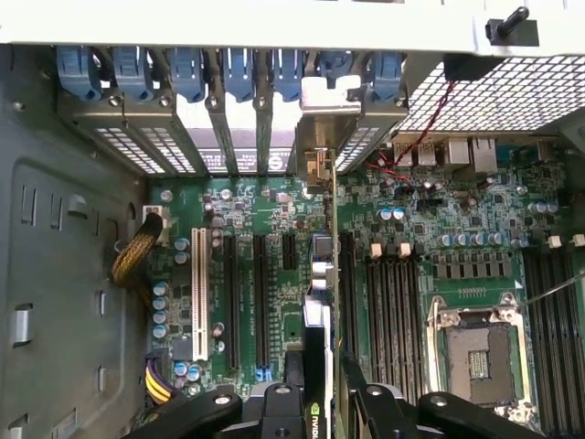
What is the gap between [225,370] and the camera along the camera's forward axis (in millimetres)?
243

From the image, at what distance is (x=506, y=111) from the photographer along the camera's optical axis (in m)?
0.210

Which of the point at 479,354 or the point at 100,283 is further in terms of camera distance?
the point at 479,354

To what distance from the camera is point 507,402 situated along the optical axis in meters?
0.257

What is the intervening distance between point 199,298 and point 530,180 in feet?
0.879

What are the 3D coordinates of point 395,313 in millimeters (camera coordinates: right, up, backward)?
(74, -64, -258)

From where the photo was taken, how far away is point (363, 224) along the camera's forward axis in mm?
265

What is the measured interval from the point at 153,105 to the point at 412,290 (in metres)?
0.208

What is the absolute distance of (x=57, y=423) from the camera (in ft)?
0.471

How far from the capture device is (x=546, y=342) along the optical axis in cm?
26.7

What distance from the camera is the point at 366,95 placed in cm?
15.5

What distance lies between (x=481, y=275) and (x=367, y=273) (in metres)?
0.085

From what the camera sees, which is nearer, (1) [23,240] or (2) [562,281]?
(1) [23,240]

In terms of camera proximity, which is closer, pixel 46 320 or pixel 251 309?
pixel 46 320

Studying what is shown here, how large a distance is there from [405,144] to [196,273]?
0.560 feet

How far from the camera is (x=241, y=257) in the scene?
10.01 inches

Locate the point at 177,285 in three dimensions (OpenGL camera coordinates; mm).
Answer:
(-78, -42, -246)

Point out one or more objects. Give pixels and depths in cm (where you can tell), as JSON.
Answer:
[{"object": "open CPU socket", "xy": [476, 353], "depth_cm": 26.0}, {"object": "gpu", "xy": [317, 302]}]
